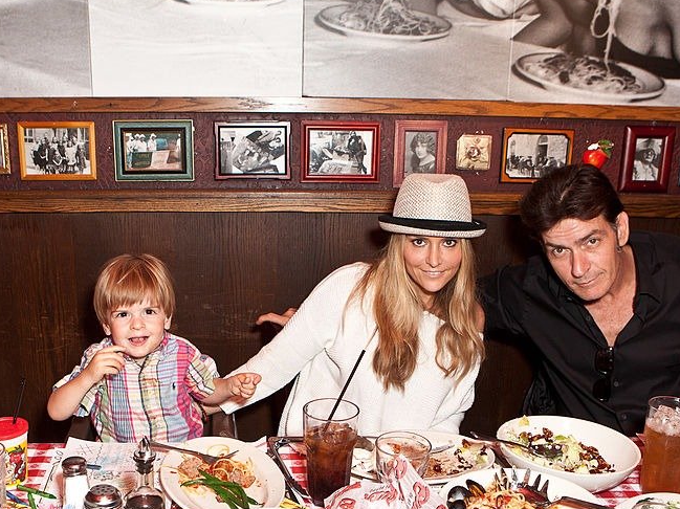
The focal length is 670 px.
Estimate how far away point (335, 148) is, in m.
3.027
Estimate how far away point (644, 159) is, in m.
3.098
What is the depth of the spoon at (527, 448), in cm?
176.7
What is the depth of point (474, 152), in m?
3.064
